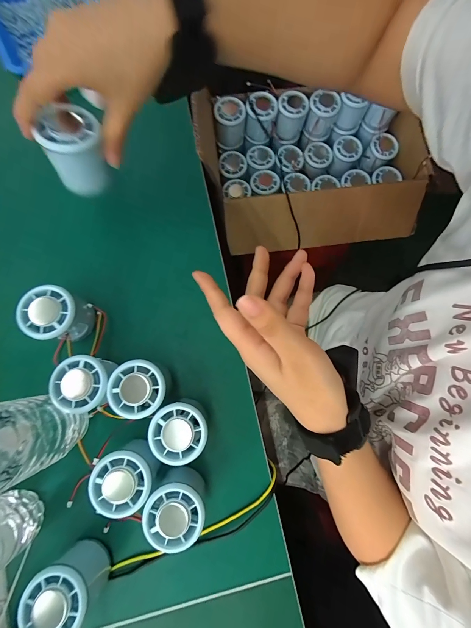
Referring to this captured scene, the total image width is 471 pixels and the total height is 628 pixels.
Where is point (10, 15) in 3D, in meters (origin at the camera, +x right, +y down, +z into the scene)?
(-0.341, -0.452, 0.413)

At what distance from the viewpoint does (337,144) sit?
546 millimetres

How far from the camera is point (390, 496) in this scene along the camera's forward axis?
25.5 cm

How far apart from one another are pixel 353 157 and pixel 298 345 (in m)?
0.53

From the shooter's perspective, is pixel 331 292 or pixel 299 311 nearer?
pixel 299 311

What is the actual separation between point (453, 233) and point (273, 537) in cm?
38.2

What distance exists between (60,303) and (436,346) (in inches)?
13.92

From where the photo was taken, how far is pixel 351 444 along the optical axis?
0.20m

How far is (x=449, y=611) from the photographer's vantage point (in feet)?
0.63

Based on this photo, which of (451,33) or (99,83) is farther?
(99,83)

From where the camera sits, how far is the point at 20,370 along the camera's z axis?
338mm

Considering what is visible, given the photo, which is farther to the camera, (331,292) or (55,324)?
(331,292)

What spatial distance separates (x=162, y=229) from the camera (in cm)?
43.1

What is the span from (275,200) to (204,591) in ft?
1.75

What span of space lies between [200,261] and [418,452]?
0.36 m

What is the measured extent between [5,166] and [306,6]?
0.39 m

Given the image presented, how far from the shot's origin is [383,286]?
0.52 meters

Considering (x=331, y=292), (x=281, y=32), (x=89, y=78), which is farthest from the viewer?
(x=331, y=292)

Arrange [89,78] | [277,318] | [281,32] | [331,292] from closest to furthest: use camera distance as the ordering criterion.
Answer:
[277,318]
[89,78]
[281,32]
[331,292]

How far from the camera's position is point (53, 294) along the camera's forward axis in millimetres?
289

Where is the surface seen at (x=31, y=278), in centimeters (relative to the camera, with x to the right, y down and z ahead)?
(-27.8, -4.8, 37.1)

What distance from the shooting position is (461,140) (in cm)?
21.5

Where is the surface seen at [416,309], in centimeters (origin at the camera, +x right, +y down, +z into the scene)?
(16.1, -0.4, 24.2)
